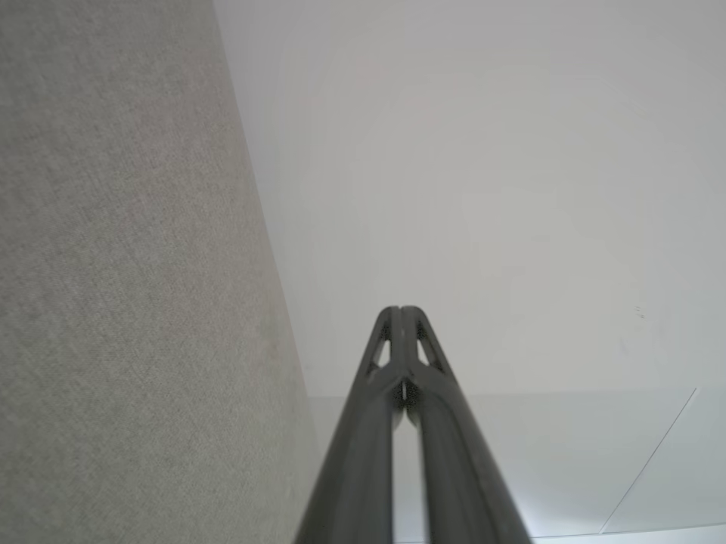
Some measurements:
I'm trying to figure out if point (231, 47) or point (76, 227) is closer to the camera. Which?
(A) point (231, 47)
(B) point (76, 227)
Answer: B
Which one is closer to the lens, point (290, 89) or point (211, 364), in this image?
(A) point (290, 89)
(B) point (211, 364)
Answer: B
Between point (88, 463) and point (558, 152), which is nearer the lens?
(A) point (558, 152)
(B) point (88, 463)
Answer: B
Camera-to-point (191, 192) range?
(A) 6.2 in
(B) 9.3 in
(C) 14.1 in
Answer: B
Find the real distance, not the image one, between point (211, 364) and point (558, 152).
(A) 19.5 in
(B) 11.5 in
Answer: A
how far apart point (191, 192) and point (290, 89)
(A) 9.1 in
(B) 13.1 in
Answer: B
